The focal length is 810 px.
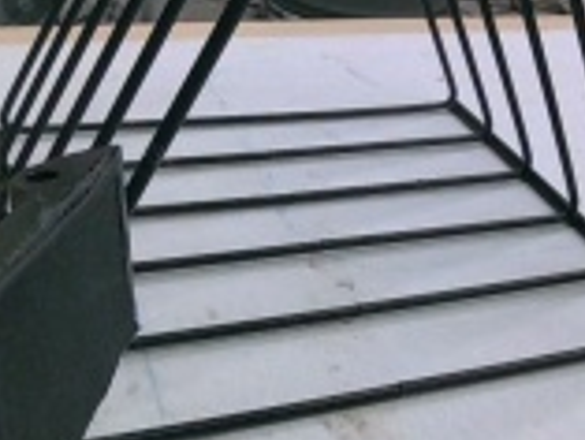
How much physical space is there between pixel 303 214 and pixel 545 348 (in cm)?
9.3

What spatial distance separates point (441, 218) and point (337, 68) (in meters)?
0.13

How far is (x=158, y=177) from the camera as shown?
11.53 inches

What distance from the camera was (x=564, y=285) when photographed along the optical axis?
0.25 metres

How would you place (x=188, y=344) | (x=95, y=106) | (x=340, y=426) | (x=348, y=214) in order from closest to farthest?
1. (x=340, y=426)
2. (x=188, y=344)
3. (x=348, y=214)
4. (x=95, y=106)

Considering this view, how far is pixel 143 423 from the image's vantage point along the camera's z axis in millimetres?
196

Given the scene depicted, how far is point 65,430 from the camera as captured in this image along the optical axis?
0.08 meters

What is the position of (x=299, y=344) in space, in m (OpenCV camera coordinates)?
(0.002, 0.033, 0.223)

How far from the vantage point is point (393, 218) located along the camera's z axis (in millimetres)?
279

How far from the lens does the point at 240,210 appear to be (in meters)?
0.28

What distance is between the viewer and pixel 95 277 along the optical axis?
91mm

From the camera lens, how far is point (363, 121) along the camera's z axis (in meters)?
0.34

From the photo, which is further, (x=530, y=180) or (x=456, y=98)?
(x=456, y=98)

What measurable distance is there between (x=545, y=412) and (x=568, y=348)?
0.092 ft

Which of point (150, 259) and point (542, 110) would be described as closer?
point (150, 259)

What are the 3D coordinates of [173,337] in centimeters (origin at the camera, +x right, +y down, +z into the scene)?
(-3.1, 3.1, 22.1)

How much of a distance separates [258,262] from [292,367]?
0.05 metres
